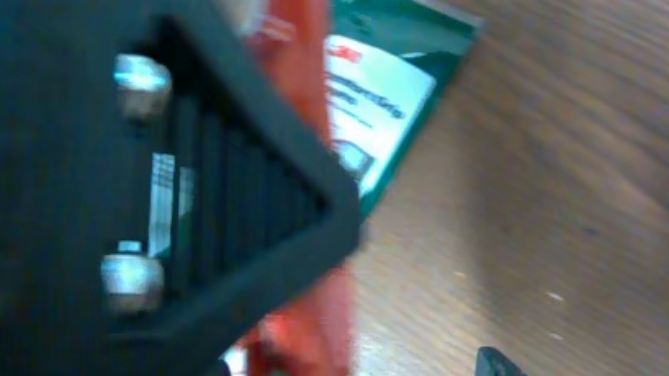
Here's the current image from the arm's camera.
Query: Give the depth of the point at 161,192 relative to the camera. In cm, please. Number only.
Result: 6.0
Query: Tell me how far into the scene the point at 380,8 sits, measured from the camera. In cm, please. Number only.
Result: 29.2
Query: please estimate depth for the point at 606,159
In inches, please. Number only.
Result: 10.1
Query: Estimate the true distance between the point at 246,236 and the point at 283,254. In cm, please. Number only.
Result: 0.8
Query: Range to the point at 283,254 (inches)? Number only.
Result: 3.2
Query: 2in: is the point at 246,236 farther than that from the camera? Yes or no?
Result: yes
